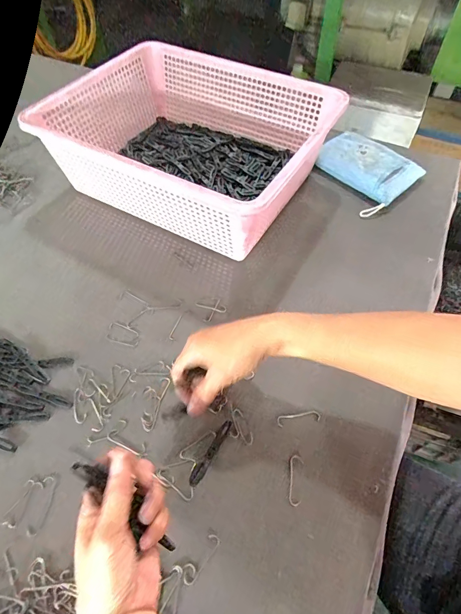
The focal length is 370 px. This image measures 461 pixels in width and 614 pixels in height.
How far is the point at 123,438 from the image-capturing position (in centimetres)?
38.2

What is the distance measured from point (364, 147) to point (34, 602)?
28.84 inches

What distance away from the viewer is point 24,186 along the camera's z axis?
61.4 cm

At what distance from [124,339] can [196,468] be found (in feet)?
0.57

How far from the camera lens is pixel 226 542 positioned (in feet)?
1.08

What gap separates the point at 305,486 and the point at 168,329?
9.14 inches

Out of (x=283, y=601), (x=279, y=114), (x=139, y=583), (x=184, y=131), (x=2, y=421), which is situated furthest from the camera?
(x=184, y=131)

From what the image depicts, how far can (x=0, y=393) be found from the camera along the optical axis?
40.8 centimetres

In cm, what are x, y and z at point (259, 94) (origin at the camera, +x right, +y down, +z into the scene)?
(4.8, -34.9, 60.5)

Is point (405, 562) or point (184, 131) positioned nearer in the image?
point (405, 562)

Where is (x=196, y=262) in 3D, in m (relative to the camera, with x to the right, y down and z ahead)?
(-0.048, -0.063, 0.521)

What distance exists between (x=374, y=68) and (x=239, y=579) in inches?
78.62

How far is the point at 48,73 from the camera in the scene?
3.223 feet

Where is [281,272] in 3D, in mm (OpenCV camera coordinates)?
(71, -48, 510)

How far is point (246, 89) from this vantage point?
2.011 feet

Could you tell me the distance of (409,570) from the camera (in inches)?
15.35

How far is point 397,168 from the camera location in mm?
611

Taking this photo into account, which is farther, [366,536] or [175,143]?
[175,143]

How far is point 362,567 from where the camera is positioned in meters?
0.32

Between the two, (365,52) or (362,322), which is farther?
(365,52)

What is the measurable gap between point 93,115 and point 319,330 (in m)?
0.53

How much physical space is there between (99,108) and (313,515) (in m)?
0.66

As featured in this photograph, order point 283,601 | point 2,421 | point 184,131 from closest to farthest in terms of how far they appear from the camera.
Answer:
point 283,601
point 2,421
point 184,131
